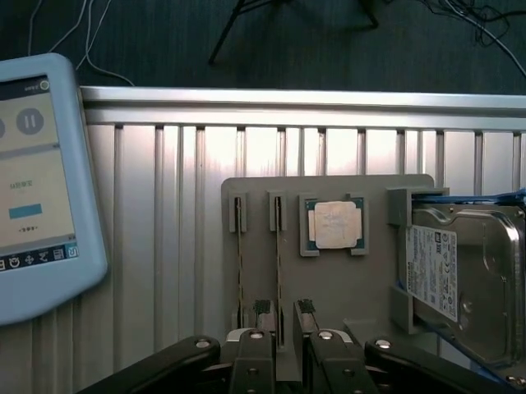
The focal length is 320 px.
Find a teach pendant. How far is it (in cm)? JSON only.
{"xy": [33, 189], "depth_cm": 28.3}
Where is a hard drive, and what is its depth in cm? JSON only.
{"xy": [460, 280], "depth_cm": 21.3}
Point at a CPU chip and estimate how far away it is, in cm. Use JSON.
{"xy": [333, 224], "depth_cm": 29.8}
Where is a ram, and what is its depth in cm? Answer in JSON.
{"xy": [279, 263], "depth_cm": 29.1}
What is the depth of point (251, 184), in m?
0.31
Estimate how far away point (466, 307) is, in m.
0.21
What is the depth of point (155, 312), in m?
0.32
